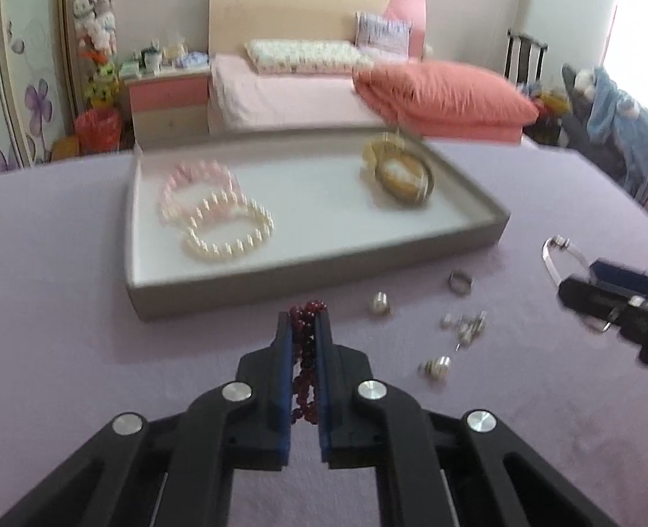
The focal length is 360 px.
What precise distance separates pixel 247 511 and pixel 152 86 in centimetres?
190.7

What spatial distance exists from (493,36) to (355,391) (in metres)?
3.311

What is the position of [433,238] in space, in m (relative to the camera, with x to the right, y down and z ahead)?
(0.085, -0.018, 0.267)

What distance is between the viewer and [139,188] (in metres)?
0.306

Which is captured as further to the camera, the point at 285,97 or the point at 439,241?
the point at 285,97

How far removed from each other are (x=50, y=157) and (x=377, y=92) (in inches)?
62.44

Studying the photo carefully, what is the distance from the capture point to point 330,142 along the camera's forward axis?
0.405m

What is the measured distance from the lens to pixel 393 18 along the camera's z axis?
1.937 m

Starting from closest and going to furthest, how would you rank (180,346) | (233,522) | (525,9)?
(233,522) < (180,346) < (525,9)

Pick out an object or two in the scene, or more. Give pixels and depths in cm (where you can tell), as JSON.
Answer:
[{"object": "grey tray", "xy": [304, 272], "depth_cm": 23.5}, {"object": "dark red bead strand", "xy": [304, 367]}, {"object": "purple bed", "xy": [15, 321], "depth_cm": 18.4}]

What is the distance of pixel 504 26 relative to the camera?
7.489 feet

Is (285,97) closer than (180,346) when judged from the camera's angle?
No

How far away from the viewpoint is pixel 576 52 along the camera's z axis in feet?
5.977

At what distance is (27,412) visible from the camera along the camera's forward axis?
0.473 ft

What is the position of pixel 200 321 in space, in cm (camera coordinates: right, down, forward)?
(-8.0, 3.9, 22.0)

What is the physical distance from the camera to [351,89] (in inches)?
61.02

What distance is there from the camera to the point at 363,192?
0.354m
